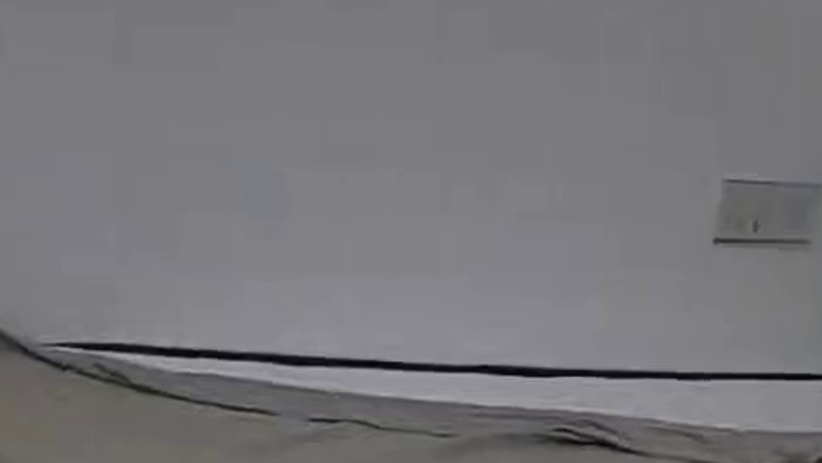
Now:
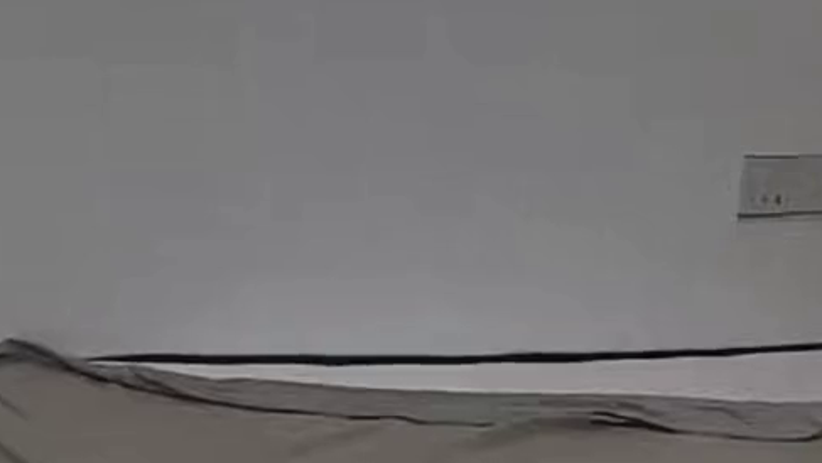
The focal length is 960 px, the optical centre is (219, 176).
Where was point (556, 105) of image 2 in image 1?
[538, 116]
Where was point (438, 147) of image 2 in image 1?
[416, 151]
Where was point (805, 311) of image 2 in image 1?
[776, 340]
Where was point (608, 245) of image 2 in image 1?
[581, 261]
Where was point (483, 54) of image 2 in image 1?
[468, 60]
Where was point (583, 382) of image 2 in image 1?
[548, 398]
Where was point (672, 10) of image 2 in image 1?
[662, 28]
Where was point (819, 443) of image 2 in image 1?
out of view
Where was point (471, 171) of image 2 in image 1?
[448, 177]
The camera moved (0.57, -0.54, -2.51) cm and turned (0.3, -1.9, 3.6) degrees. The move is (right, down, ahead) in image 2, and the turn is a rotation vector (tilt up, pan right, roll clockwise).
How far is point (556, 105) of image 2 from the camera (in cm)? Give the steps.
Match in image 1: (538, 116)
Lens distortion: too large to triangulate
Estimated depth: about 127.4 cm
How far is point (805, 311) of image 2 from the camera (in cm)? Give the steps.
Match in image 1: (776, 340)
Lens distortion: too large to triangulate
Estimated depth: about 133.1 cm
